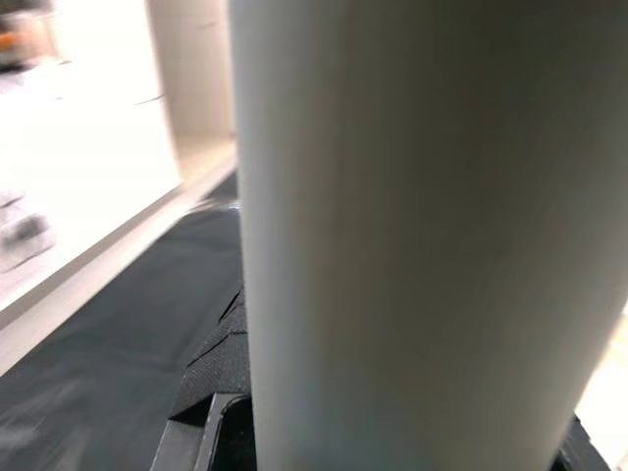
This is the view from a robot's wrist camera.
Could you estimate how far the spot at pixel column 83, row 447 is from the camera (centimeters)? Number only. 29.5
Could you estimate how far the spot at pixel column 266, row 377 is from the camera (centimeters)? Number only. 6.0
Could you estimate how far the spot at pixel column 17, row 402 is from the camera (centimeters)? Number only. 32.8
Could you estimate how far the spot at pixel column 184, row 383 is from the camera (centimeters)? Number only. 6.9
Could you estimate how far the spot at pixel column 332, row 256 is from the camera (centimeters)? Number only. 4.7
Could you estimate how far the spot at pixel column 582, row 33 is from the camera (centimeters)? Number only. 3.5
